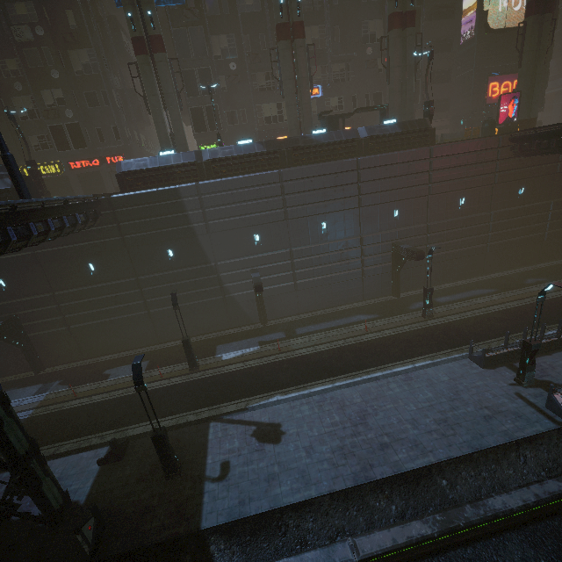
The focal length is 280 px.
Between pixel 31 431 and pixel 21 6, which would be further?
pixel 21 6

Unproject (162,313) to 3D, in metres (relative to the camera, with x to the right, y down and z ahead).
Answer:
(-9.51, 2.63, 22.47)

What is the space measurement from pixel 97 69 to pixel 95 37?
2.45 m

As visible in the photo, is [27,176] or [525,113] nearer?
[27,176]

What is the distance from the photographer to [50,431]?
625 inches

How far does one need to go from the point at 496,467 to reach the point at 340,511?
6588 mm

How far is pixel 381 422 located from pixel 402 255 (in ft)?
45.4

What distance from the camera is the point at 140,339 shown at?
909 inches

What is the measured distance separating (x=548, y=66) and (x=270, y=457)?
156 feet

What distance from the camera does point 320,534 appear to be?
1028 centimetres

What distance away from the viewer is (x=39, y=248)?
19531 millimetres

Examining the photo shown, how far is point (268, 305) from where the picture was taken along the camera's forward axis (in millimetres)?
24000

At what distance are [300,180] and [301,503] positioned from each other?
750 inches

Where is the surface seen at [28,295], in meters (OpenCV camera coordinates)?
(-18.66, 1.07, 20.77)

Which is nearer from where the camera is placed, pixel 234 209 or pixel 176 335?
pixel 234 209

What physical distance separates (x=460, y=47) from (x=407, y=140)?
816 inches

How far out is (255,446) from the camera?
13.1 metres

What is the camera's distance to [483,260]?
85.9 feet

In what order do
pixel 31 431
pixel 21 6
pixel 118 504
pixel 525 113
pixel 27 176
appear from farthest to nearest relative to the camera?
pixel 525 113, pixel 21 6, pixel 27 176, pixel 31 431, pixel 118 504

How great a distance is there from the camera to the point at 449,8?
30.9 m

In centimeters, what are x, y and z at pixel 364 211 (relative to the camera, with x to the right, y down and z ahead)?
(679, -565, 2275)

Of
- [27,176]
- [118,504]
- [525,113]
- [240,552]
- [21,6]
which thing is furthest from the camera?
[525,113]

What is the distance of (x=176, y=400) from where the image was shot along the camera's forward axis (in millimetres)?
16719
